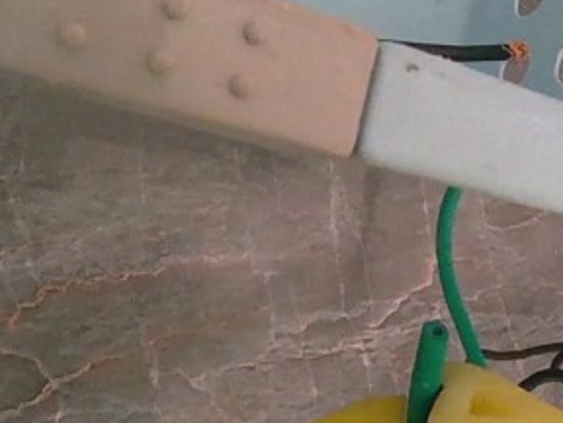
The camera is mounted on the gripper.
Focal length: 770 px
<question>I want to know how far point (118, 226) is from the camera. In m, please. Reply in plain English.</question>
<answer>Measured from the camera, point (118, 226) is 0.142m away.</answer>
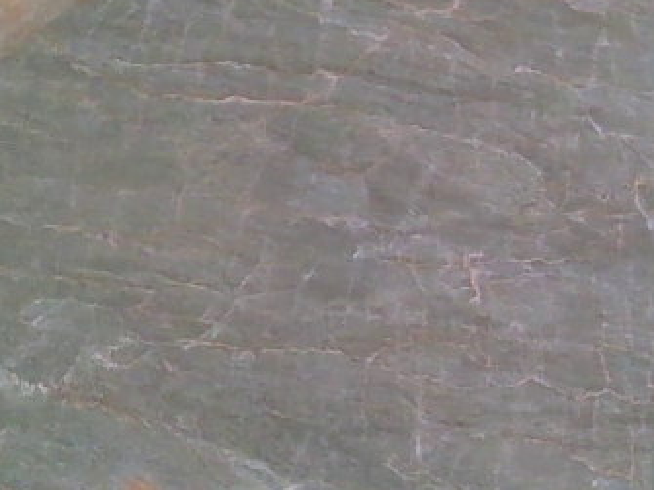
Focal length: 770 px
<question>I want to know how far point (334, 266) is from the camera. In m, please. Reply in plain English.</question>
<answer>Measured from the camera, point (334, 266) is 0.291m away.</answer>
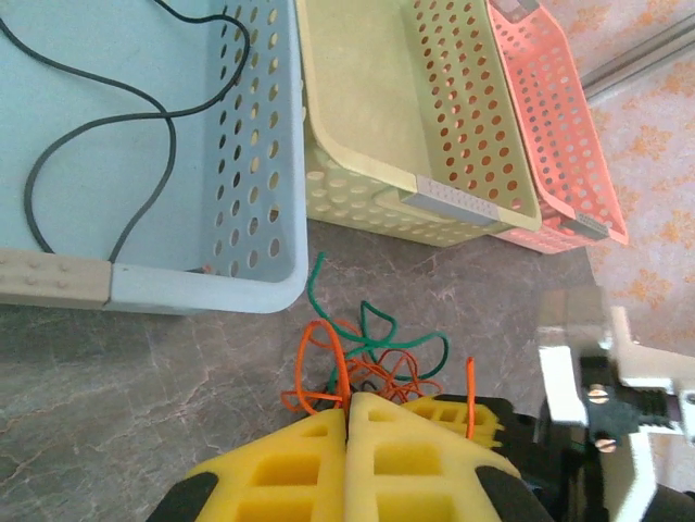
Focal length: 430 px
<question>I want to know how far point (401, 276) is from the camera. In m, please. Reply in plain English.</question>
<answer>Measured from the camera, point (401, 276) is 0.321m away.</answer>
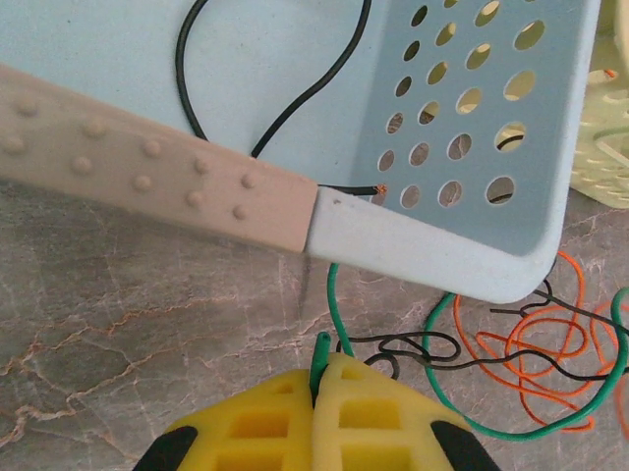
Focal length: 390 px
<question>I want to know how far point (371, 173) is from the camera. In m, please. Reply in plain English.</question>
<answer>Measured from the camera, point (371, 173) is 0.146m away.</answer>
